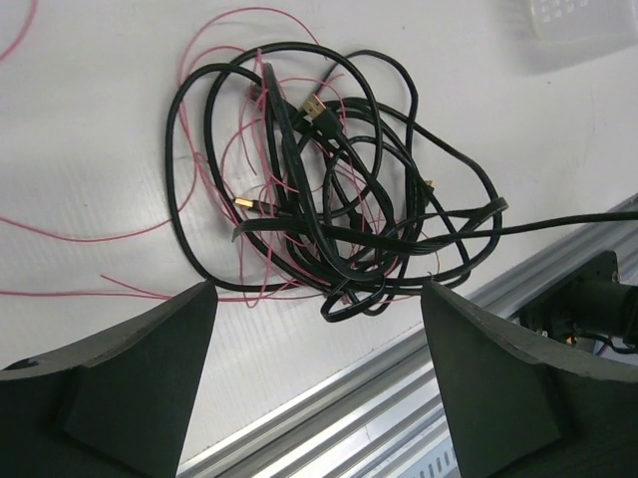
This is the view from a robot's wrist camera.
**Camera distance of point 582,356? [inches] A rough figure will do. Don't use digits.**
Three inches

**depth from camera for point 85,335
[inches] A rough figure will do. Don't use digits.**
Nine inches

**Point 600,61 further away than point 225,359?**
Yes

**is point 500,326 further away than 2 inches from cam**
Yes

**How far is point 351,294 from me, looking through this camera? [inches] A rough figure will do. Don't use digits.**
Eleven inches

